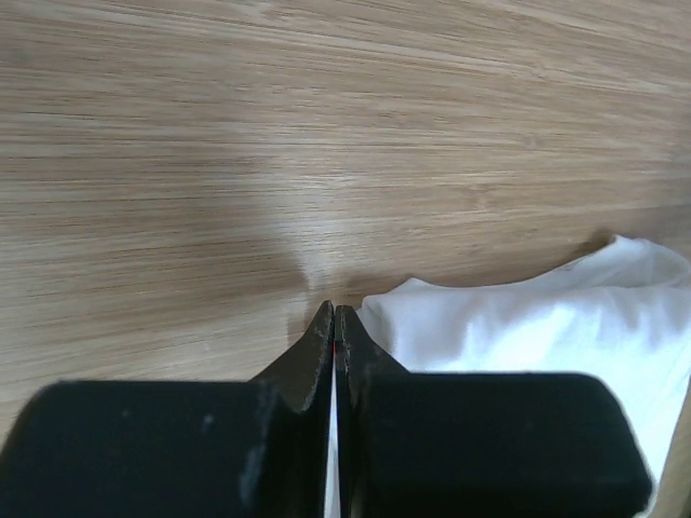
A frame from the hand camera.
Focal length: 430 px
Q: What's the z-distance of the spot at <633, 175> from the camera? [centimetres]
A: 23.4
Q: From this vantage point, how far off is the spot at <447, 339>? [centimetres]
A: 17.0
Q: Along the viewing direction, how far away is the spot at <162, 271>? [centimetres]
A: 13.6
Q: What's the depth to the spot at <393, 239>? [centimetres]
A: 17.3
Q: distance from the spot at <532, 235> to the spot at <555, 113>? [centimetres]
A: 5.8
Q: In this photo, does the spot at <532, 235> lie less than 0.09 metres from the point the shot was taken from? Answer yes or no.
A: no
